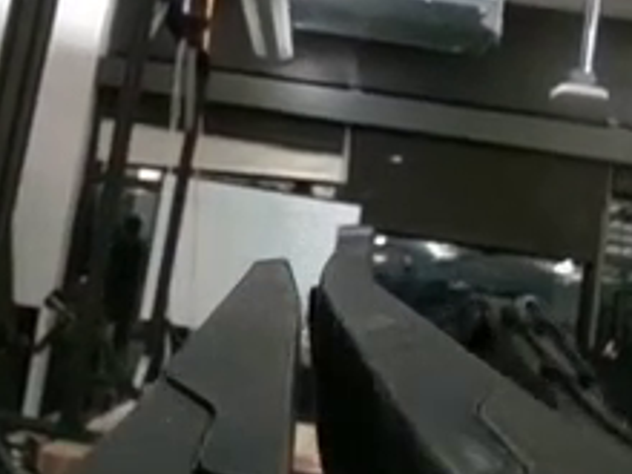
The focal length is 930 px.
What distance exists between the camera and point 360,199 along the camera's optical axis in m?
4.427

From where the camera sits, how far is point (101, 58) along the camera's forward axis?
3.980 metres

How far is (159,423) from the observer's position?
6.8cm

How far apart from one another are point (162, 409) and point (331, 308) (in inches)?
1.02

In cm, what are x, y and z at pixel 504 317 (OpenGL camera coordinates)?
(11.3, -4.8, -59.2)

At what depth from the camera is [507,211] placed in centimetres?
439.9

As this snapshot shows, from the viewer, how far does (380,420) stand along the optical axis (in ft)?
0.251

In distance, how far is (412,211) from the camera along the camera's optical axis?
4.417m

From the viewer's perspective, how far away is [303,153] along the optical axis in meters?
4.438

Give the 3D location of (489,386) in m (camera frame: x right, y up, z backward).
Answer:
(0.013, -0.012, -0.076)

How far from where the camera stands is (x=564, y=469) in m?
0.065

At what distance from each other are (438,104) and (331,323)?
14.557 ft

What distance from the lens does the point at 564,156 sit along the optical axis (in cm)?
440.5

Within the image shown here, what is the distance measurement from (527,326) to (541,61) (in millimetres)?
4071

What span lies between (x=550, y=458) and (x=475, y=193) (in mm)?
4404

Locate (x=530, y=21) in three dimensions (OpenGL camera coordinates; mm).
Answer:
(1001, 1023, -4457)
